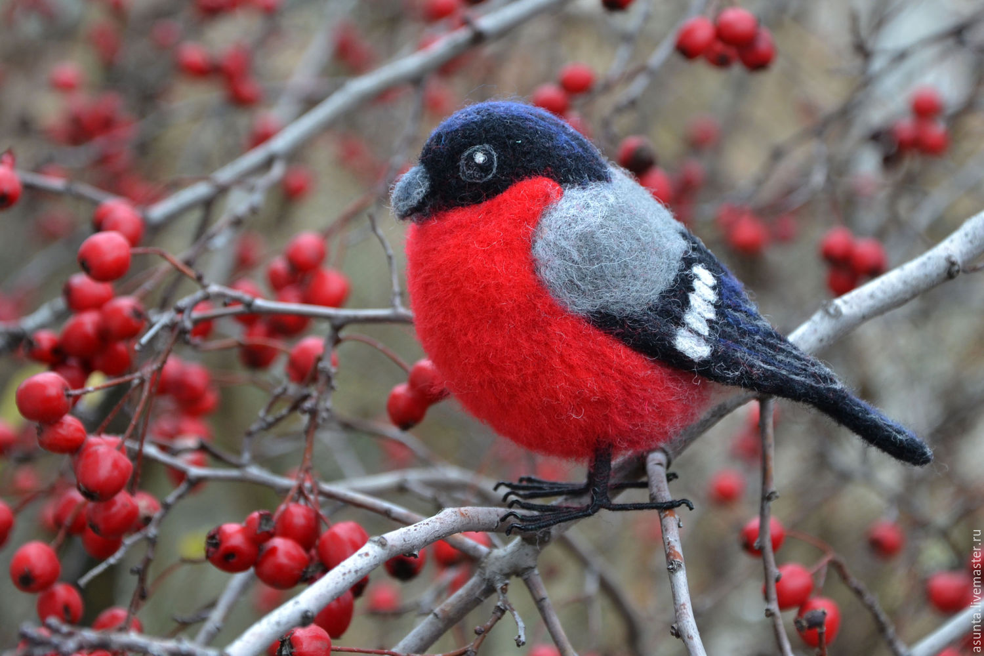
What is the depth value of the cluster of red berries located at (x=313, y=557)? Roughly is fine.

260 millimeters

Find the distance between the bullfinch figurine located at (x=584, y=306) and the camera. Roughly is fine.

231 millimeters

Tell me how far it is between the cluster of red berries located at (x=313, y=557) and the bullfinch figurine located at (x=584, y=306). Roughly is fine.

87 millimeters

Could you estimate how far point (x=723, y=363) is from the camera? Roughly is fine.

233 millimeters

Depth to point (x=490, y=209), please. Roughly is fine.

237 millimeters

